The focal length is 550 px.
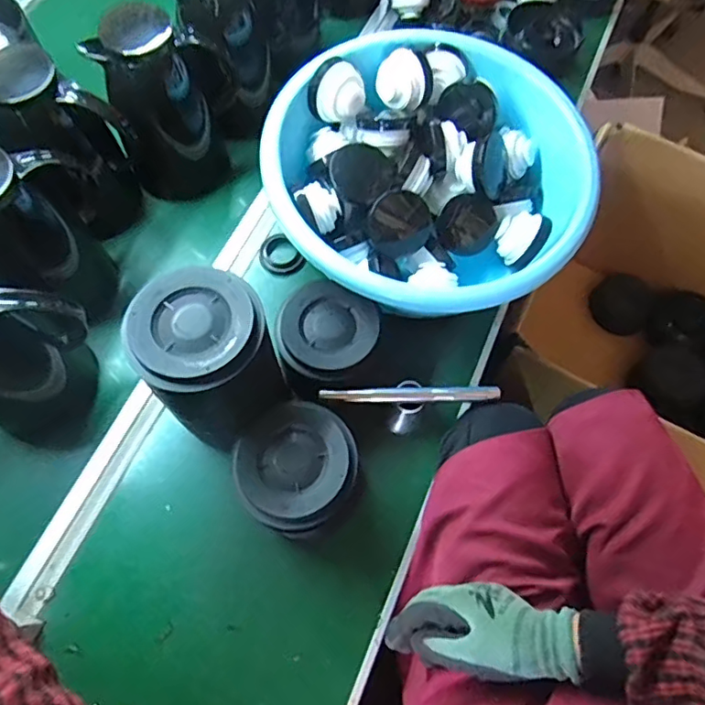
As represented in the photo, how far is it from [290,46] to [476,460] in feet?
1.954

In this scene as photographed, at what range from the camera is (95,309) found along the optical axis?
659mm

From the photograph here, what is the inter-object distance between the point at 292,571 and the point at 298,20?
27.04 inches

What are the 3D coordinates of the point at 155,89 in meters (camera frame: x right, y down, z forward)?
(-0.217, -0.290, 0.604)

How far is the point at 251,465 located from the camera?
0.536 meters

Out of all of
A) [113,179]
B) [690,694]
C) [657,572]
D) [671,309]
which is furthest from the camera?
[671,309]

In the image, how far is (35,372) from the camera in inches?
22.63

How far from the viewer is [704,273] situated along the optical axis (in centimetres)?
105.4

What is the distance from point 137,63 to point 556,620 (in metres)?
0.667

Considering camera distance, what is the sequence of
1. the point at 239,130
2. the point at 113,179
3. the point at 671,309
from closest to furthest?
the point at 113,179, the point at 239,130, the point at 671,309

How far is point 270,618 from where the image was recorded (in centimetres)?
57.8

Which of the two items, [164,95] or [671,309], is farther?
[671,309]

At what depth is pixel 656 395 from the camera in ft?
3.674

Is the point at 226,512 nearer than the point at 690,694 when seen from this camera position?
No

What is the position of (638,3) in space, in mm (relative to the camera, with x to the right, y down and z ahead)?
(843, -1030, 1617)

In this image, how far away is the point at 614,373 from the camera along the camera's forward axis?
1146mm

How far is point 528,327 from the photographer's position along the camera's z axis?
3.910 feet

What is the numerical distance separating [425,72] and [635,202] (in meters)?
0.558

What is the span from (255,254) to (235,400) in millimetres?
207

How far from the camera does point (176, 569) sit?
587 mm

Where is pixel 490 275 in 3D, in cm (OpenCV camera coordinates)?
(17.8, -10.0, 71.0)

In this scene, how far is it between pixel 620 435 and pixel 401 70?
1.579ft

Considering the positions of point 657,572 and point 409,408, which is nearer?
point 657,572
